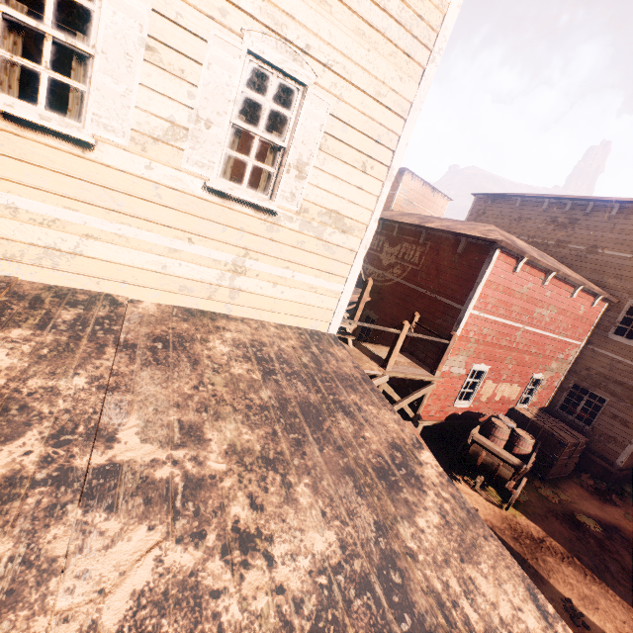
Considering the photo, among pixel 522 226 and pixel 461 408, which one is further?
pixel 522 226

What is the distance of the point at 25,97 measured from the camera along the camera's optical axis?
27.1 feet

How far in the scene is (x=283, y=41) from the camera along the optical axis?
3.46 m

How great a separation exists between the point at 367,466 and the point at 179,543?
1628 mm

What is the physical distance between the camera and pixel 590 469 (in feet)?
43.0

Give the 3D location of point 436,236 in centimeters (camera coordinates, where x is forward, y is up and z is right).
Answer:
(1112, 280, 422)

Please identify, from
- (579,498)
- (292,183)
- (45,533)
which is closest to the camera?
(45,533)

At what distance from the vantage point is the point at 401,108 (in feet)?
14.3

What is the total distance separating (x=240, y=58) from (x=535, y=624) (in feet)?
17.9

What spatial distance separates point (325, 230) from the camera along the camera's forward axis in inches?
180

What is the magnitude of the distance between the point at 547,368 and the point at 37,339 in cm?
1594

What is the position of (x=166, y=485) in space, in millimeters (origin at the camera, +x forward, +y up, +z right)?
(2006, -1069, -950)

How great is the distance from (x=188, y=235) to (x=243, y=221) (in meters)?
0.70

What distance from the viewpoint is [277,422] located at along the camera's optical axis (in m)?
2.88

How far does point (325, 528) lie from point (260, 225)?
11.2 feet

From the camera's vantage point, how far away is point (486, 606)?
209 cm

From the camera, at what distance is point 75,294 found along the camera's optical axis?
136 inches

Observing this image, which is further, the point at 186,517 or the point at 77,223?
the point at 77,223

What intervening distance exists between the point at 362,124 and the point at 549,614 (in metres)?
5.17

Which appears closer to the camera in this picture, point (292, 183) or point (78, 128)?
point (78, 128)

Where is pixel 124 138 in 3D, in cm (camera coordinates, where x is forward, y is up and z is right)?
(324, 182, -197)

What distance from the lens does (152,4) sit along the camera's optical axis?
118 inches

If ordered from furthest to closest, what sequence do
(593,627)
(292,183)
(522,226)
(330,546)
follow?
(522,226) → (593,627) → (292,183) → (330,546)
